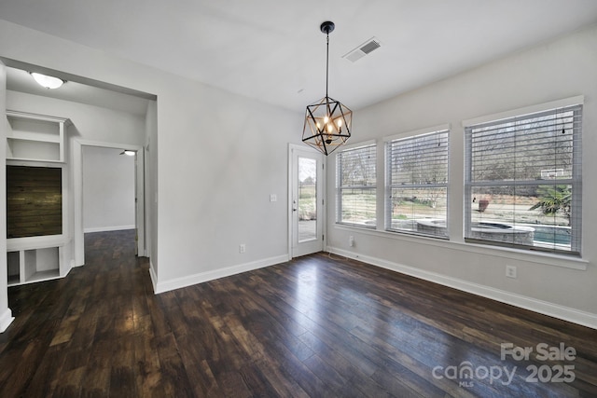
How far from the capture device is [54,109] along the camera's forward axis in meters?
3.62

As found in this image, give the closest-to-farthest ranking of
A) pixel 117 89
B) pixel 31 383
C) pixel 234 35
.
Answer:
pixel 31 383, pixel 234 35, pixel 117 89

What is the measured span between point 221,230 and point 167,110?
5.91 ft

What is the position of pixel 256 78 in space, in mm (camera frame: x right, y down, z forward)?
(-574, -1665, 3119)

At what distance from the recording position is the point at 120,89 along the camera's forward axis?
2.78 m

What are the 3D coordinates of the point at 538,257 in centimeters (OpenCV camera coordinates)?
(259, 63, 243)

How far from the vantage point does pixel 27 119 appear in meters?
3.23

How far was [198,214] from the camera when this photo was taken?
10.6ft

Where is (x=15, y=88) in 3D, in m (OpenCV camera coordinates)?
(-4.12, -1.62, 3.28)

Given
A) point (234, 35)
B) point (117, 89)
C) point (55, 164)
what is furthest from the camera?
point (55, 164)

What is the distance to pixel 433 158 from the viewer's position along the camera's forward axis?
3.27 m

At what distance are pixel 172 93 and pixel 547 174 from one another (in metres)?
4.52

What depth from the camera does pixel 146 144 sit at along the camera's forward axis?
4273 millimetres

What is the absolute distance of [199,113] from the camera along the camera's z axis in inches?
126

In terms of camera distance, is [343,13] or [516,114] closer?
[343,13]

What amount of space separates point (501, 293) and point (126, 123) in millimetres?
6408

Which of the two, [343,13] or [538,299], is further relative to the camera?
[538,299]

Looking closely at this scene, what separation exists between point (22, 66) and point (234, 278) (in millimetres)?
3302

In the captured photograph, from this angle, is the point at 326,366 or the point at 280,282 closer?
the point at 326,366

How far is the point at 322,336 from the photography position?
2012 millimetres

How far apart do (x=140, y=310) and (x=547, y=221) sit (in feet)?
14.8

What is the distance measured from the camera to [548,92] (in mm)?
2379

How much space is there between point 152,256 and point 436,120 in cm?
472
